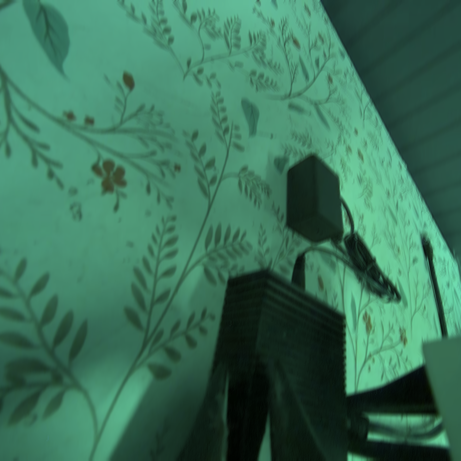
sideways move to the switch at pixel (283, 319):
0.015 metres to the right
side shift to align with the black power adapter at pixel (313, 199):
0.044 metres to the right
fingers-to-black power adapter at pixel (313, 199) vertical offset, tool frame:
0.029 metres up
